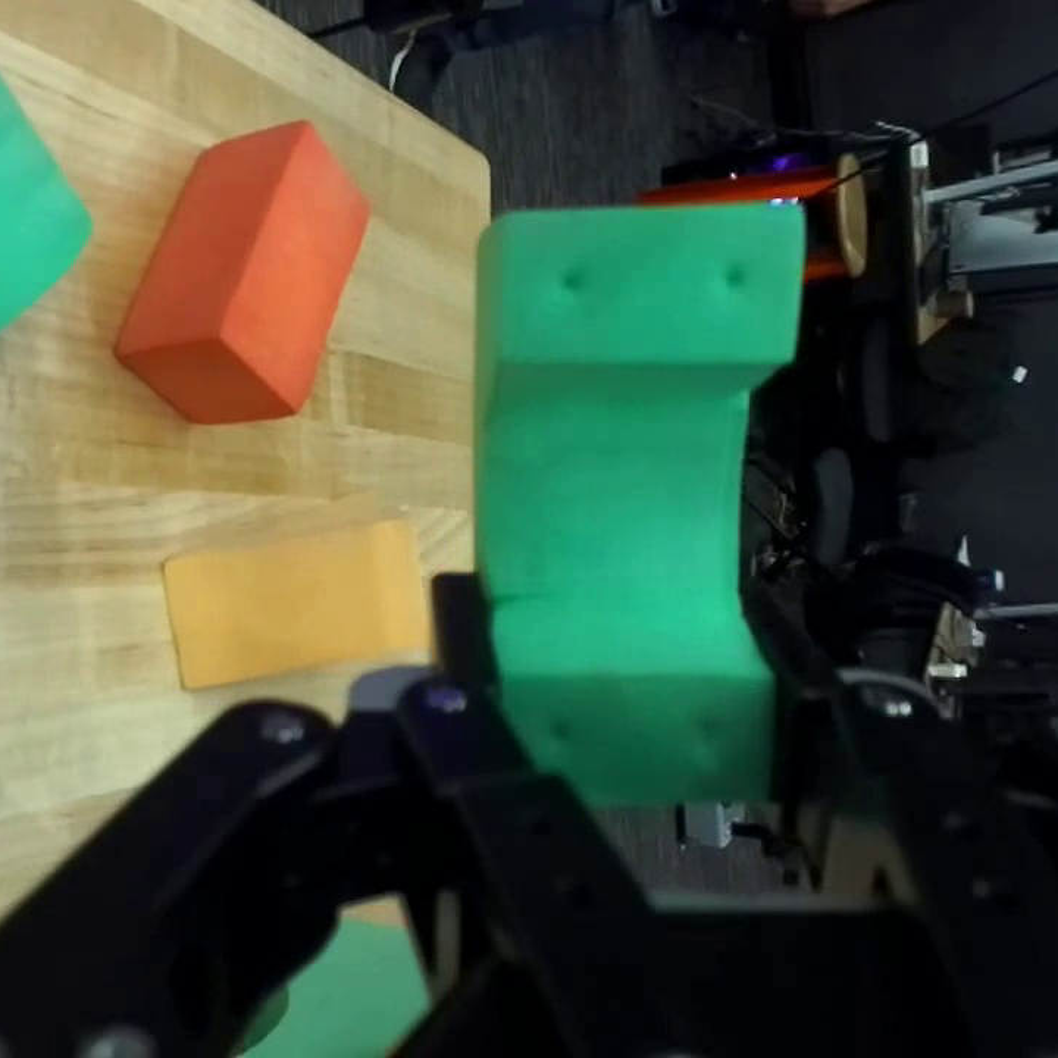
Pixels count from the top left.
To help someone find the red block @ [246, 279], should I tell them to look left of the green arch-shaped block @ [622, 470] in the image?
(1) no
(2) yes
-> 2
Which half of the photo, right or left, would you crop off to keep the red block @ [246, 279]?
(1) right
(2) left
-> 1
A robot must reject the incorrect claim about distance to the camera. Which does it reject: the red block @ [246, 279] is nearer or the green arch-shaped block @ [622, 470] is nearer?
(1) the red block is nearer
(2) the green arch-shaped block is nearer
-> 1
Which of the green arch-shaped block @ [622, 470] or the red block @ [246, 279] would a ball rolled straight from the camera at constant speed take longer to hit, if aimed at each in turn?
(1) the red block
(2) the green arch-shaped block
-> 1
